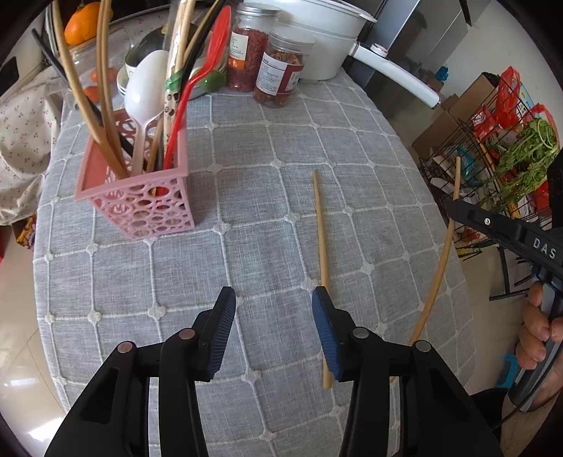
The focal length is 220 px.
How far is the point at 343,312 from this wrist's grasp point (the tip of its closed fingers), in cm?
4.9

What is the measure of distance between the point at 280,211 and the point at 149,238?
138 millimetres

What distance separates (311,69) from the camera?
292mm

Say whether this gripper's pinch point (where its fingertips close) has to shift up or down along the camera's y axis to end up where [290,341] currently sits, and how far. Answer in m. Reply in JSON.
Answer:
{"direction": "down", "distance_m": 0.061}

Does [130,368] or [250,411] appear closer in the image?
[130,368]

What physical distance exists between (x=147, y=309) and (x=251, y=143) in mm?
218

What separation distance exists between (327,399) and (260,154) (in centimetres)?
28.2

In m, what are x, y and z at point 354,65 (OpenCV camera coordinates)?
(0.214, -0.469, 0.419)

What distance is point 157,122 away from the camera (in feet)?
0.41

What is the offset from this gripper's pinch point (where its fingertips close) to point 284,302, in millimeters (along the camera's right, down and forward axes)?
(9, 25, 64)

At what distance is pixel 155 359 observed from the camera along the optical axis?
0.215ft

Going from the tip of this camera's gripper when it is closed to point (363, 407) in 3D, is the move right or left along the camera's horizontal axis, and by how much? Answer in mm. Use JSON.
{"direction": "right", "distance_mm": 25}

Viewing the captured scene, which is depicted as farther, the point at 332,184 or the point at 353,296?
the point at 332,184

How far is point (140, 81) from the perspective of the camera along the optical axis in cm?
9.1

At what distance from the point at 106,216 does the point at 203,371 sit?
0.434 feet

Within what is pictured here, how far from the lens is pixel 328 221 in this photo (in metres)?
0.24

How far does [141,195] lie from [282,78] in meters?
0.23

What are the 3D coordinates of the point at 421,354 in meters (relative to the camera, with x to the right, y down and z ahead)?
(0.057, 0.046, 0.060)

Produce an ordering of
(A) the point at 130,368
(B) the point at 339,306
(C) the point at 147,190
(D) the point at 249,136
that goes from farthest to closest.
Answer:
(D) the point at 249,136, (B) the point at 339,306, (C) the point at 147,190, (A) the point at 130,368

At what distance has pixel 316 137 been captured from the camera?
280 mm

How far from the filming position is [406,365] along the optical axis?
6.2 cm

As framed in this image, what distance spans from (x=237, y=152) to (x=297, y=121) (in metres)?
0.11

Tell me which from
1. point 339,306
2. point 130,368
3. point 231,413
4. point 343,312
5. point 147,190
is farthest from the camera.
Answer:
point 339,306

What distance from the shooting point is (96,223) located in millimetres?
173

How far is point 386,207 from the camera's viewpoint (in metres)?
0.26

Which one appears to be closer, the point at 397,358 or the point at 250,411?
the point at 397,358

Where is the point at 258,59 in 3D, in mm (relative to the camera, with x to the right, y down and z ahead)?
(-24, -249, 226)
